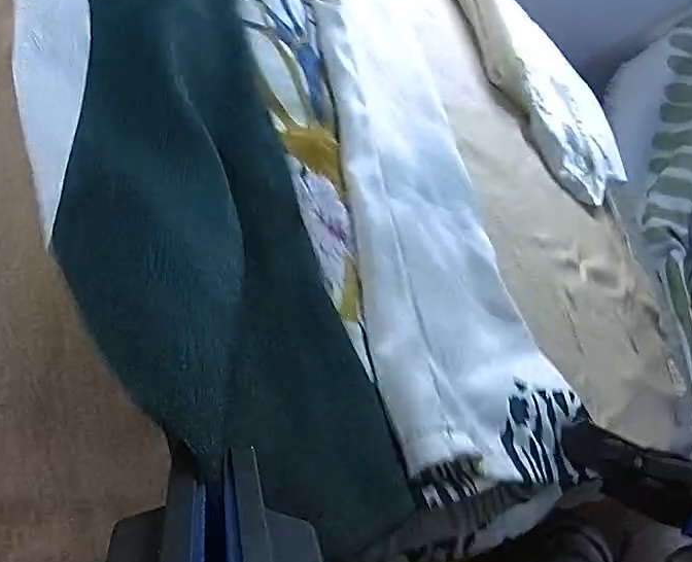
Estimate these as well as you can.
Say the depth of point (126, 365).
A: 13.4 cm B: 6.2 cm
A
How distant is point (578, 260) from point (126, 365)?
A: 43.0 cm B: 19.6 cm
A
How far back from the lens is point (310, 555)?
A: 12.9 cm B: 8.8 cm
B
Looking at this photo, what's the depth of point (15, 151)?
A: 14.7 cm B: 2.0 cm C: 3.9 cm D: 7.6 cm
A
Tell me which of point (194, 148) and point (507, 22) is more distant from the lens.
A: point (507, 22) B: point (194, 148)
A
